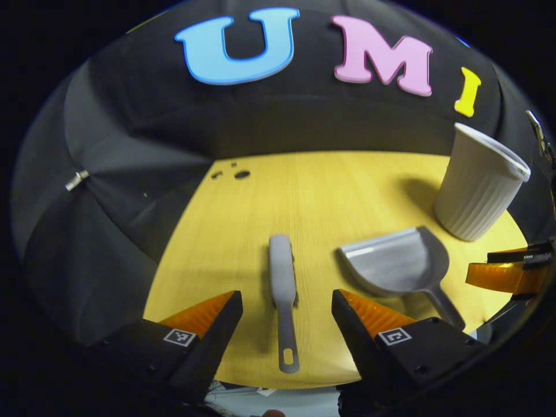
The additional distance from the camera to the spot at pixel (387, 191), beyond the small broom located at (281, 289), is twenty-one centimetres.
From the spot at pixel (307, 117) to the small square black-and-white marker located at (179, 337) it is sixty centimetres.
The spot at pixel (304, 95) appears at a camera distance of forty-three centimetres.
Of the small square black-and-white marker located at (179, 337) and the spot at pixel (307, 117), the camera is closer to the small square black-and-white marker located at (179, 337).
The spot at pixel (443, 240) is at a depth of twenty-eight centimetres.
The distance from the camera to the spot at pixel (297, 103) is forty-five centimetres.
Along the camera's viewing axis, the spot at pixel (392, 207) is thirty-eight centimetres out.
